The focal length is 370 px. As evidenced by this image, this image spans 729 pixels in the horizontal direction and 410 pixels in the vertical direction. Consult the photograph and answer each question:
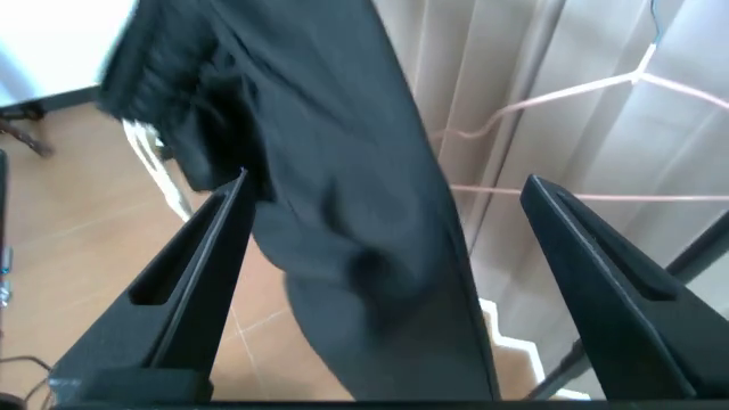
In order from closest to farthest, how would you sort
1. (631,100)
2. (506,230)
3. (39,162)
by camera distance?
(631,100) → (506,230) → (39,162)

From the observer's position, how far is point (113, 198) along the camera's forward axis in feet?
5.47

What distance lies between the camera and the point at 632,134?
72.8cm

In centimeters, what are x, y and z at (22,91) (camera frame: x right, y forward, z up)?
(-182.2, 192.3, 61.3)

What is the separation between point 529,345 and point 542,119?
0.86 metres

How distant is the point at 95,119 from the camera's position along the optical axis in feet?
6.84

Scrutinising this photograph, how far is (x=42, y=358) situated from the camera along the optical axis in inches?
45.71

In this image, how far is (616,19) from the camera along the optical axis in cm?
64.5

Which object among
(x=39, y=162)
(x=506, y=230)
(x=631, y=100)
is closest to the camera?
(x=631, y=100)

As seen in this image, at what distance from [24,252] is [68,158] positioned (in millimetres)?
607

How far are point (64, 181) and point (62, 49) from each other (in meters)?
0.76

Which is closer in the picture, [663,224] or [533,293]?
[663,224]

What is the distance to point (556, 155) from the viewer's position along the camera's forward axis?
89.2 cm

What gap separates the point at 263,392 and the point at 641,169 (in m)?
1.20

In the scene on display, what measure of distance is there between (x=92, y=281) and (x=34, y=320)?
199 mm

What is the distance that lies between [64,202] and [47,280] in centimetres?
43.8

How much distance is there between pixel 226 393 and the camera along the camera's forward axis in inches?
45.69

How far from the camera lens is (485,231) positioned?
1.24 m

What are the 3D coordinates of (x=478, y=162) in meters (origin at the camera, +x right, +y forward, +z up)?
(0.351, 1.093, 0.130)

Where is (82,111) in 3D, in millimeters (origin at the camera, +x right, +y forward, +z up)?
(-1667, 2146, 566)

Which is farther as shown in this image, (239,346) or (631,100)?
(239,346)

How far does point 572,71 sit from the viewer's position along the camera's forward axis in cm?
75.5

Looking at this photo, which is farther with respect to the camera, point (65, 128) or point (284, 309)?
point (65, 128)
